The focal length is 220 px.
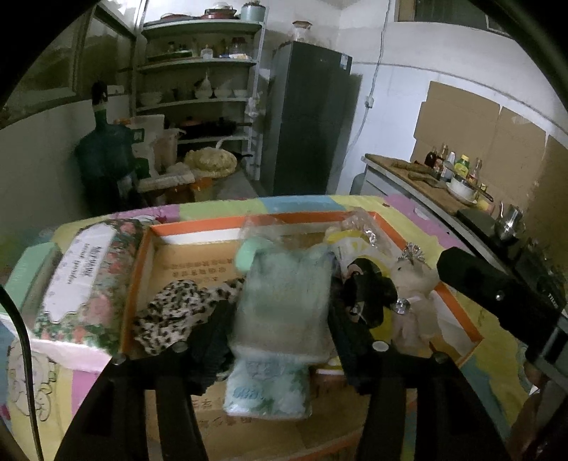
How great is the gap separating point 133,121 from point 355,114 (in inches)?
70.76

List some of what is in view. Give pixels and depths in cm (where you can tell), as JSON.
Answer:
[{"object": "pale green tissue pack", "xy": [284, 301], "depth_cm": 12.8}, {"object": "orange-rimmed cardboard box", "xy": [457, 316], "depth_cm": 16.7}, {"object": "cream teddy", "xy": [411, 298], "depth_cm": 15.9}, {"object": "fridge", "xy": [308, 121], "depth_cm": 159.2}, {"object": "leopard-print cloth", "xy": [174, 312], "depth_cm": 14.2}, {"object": "floral tissue pack", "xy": [82, 280]}]

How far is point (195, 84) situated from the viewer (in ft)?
4.461

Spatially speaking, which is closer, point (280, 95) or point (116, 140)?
point (116, 140)

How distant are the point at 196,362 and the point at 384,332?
0.118 meters

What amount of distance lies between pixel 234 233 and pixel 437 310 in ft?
0.817

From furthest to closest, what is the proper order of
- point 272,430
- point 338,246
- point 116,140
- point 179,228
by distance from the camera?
point 116,140
point 179,228
point 338,246
point 272,430

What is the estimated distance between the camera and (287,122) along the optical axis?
5.034 feet

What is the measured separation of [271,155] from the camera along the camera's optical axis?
181.6 cm

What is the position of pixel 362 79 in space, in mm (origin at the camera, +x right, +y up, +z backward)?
(726, 1526, -1434)

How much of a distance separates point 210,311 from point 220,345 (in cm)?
5.0

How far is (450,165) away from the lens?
32.40 inches

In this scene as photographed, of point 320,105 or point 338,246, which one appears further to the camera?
point 320,105

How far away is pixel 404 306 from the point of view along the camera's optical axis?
6.10 inches

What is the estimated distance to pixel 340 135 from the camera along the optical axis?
71.34 inches

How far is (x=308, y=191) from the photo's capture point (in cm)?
212.7

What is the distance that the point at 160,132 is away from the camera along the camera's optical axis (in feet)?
3.064

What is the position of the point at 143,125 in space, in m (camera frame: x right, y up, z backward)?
(-0.728, 0.641, -0.838)
